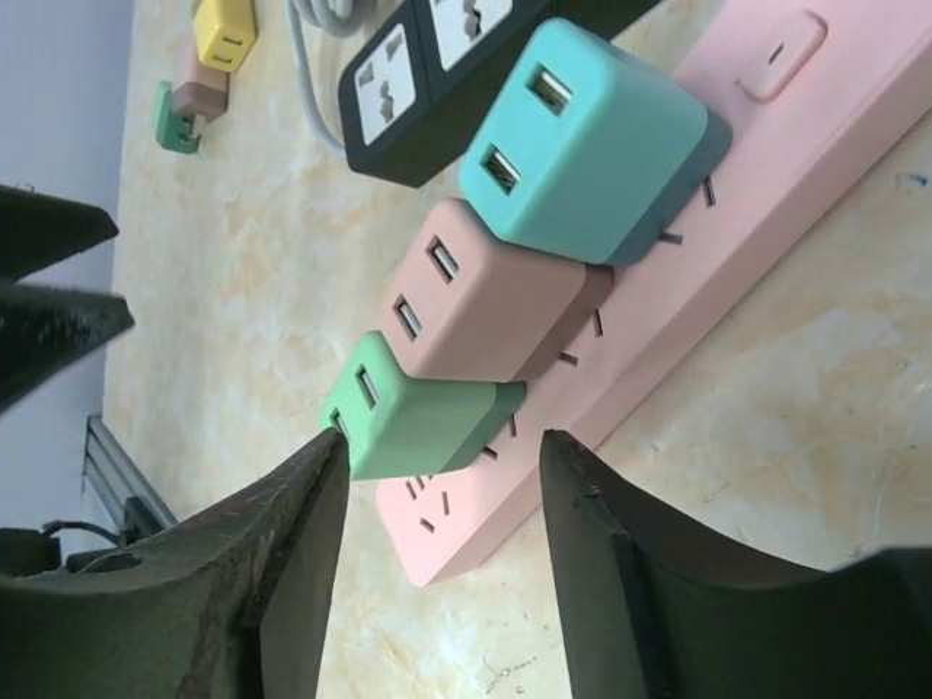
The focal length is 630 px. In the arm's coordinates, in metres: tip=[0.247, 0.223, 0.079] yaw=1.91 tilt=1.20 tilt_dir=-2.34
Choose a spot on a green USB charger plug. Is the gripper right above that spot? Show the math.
Green USB charger plug: pixel (420, 425)
Spot straight below the gripper: (615, 437)
Error right in the picture ~ -0.018 m
Error up in the picture ~ 0.003 m
Picture right, in the arm's axes = (cos(yaw), sin(yaw)) = (cos(1.91), sin(1.91)) = (-0.333, 0.943)
Picture up, in the arm's axes = (-sin(yaw), cos(yaw)) = (-0.943, -0.333)
Move = error right * picture right + error up * picture up = -0.018 * (-0.333, 0.943) + 0.003 * (-0.943, -0.333) = (0.003, -0.018) m
New position = tip + move = (0.247, 0.223) + (0.003, -0.018) = (0.250, 0.205) m
Distance to move = sqrt(0.003**2 + (-0.018)**2) = 0.018 m
Lined up (within 0.02 m)? 0.018 < 0.02, so yes
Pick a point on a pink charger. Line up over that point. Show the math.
Pink charger: pixel (488, 305)
Spot straight below the gripper: (615, 437)
Error right in the picture ~ 0.012 m, ignoring height (the point only appears left of the landing spot because of the viewpoint)
Error up in the picture ~ 0.031 m
Picture right, in the arm's axes = (cos(yaw), sin(yaw)) = (cos(1.91), sin(1.91)) = (-0.333, 0.943)
Picture up, in the arm's axes = (-sin(yaw), cos(yaw)) = (-0.943, -0.333)
Move = error right * picture right + error up * picture up = 0.012 * (-0.333, 0.943) + 0.031 * (-0.943, -0.333) = (-0.033, 0.001) m
New position = tip + move = (0.247, 0.223) + (-0.033, 0.001) = (0.214, 0.224) m
Distance to move = sqrt((-0.033)**2 + 0.001**2) = 0.033 m
Lined up before the move (within 0.02 m)? 0.033 >= 0.02, so no
